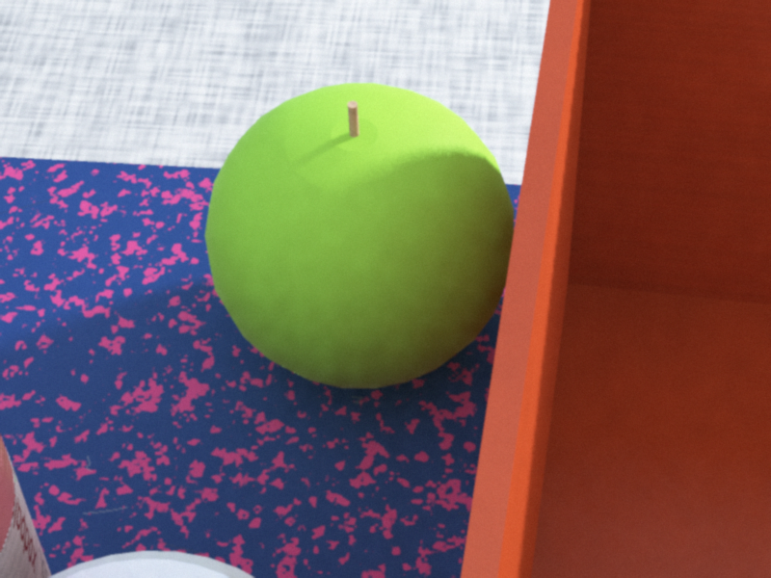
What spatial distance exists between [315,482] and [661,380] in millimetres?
98

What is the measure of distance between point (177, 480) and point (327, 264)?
78 mm

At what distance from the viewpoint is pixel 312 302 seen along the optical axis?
1.360ft

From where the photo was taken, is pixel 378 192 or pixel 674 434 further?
pixel 674 434

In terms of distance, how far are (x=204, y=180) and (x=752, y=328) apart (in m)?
0.17

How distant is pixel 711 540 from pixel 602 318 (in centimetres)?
7.6

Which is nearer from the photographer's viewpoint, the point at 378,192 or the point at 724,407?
the point at 378,192

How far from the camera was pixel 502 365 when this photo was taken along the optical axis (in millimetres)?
254

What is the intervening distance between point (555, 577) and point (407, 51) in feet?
3.70

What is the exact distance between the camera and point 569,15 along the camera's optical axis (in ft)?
1.00

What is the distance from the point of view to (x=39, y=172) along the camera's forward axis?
0.52 meters

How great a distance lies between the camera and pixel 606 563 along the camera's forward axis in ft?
1.39

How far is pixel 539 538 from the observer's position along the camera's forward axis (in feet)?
1.41

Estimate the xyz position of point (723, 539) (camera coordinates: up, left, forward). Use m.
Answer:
(-0.063, -0.085, 0.426)

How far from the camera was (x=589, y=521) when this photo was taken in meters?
0.43

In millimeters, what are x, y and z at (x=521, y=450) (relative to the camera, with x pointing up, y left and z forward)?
(-26, -22, 270)

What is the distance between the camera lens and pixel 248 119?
1463 mm

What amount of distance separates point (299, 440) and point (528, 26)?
1.12 meters

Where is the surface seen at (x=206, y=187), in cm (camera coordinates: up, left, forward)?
(3.1, 5.4, 51.5)

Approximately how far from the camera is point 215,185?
0.44 m
